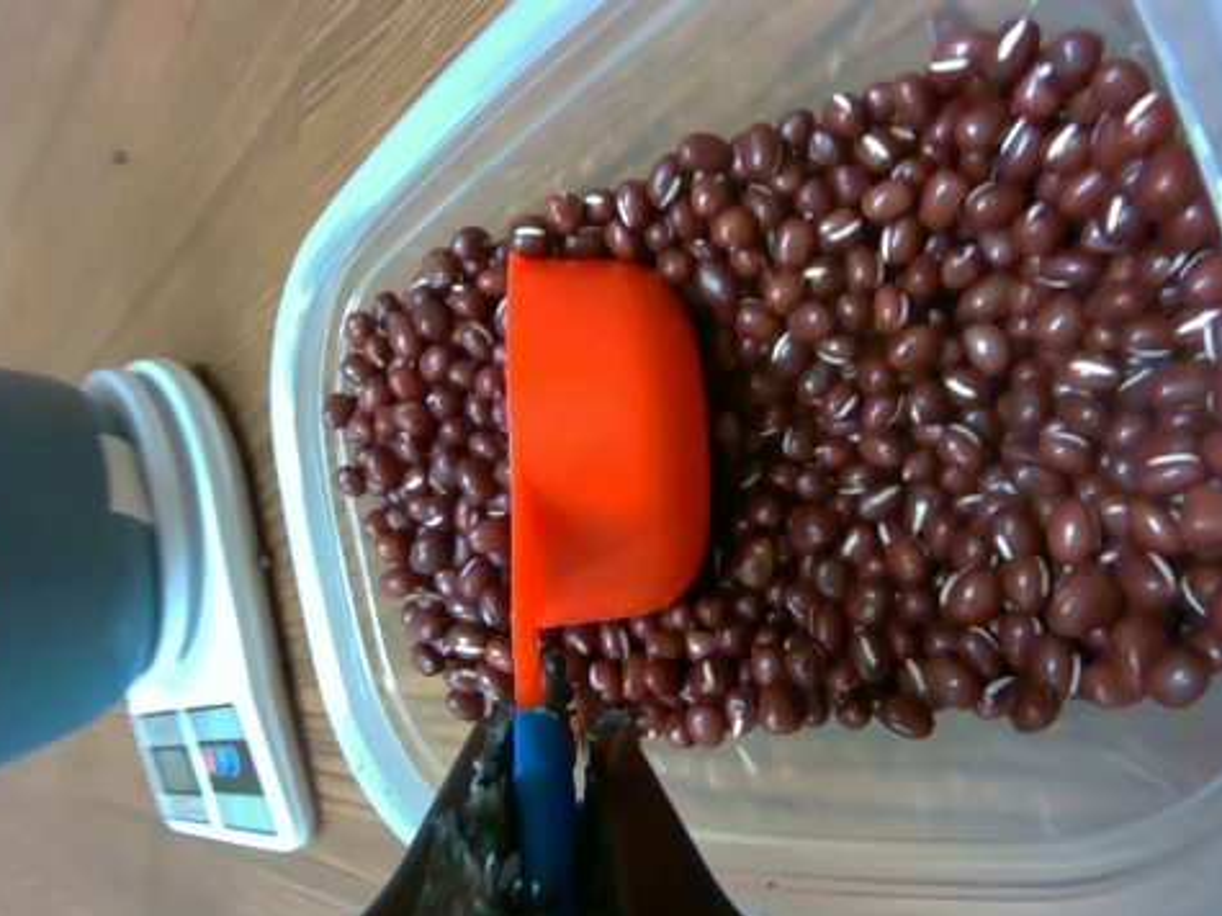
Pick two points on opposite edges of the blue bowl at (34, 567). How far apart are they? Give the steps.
Real size ~ 13.8 cm
Opposite edges: (3, 372), (62, 733)
Apparent size = sqrt((62 - 3)**2 + (733 - 372)**2) = 366 px
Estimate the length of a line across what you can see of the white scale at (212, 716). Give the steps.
Real size ~ 21.1 cm
Opposite edges: (138, 364), (237, 843)
Apparent size = sqrt((237 - 138)**2 + (843 - 364)**2) = 489 px
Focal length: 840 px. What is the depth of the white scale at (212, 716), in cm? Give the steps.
Distance = focal length * real size / apparent size = 840 * 21.1 / 489 = 36.2 cm
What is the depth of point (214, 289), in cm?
36.8
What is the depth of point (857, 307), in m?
0.117
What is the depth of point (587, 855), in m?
0.071
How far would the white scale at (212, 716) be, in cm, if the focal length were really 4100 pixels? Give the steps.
Distance = focal length * real size / apparent size = 4100 * 21.1 / 489 = 176.9 cm
